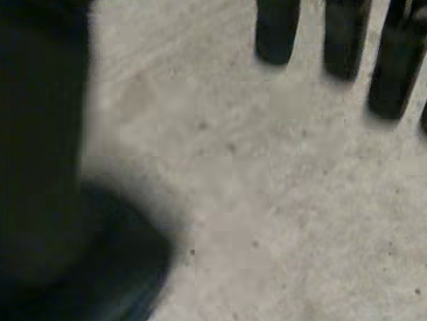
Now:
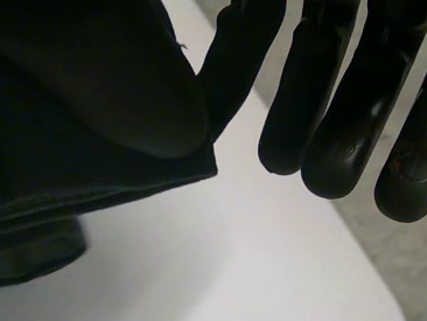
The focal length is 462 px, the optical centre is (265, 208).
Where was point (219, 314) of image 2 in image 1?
out of view
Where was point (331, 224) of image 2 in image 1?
out of view
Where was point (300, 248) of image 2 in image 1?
out of view
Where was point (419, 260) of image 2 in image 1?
out of view
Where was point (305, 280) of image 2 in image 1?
out of view
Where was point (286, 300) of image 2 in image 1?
out of view
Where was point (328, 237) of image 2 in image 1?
out of view
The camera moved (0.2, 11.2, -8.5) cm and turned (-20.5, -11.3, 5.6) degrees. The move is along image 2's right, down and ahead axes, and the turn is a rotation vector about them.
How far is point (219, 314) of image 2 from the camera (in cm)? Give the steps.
Match in image 1: out of view, so can't triangulate
Depth by eye ≈ 35.7 cm
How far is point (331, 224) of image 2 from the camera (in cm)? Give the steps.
Match in image 1: out of view, so can't triangulate
Depth by eye ≈ 59.3 cm
